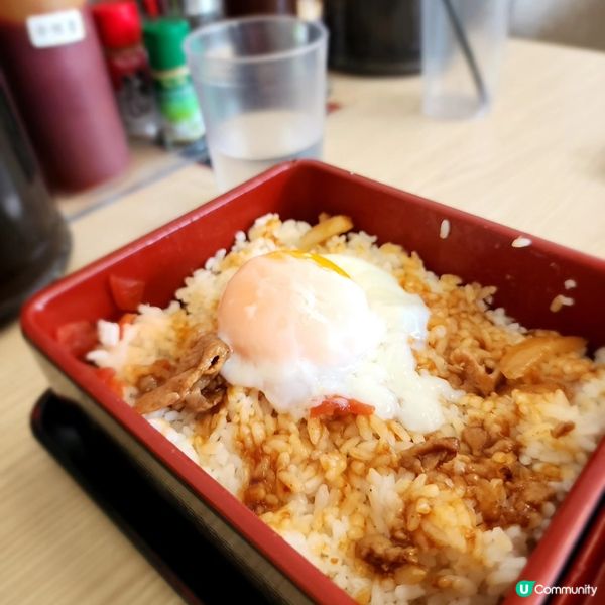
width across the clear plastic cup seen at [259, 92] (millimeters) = 82
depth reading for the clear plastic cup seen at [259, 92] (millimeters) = 463
